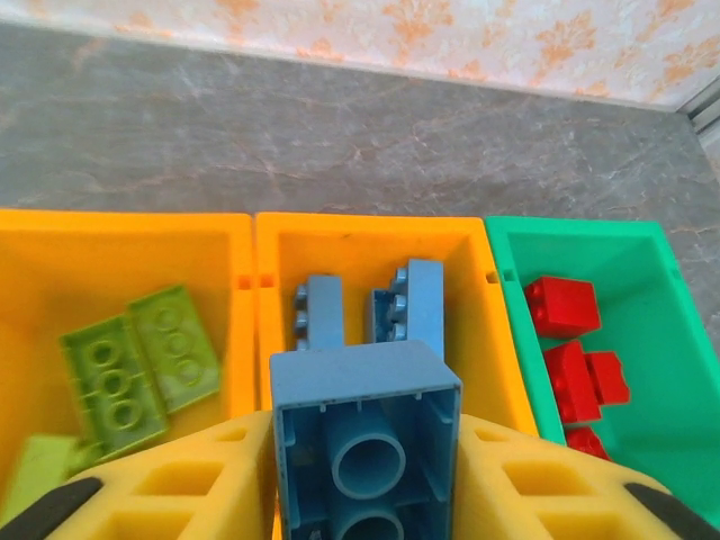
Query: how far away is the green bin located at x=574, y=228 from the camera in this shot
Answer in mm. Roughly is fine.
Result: 250
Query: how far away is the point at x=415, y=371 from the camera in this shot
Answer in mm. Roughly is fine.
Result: 80
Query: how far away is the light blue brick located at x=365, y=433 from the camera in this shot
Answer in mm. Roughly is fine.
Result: 74
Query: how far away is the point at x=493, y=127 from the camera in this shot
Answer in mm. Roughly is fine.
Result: 381
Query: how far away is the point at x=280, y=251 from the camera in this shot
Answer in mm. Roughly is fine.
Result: 213
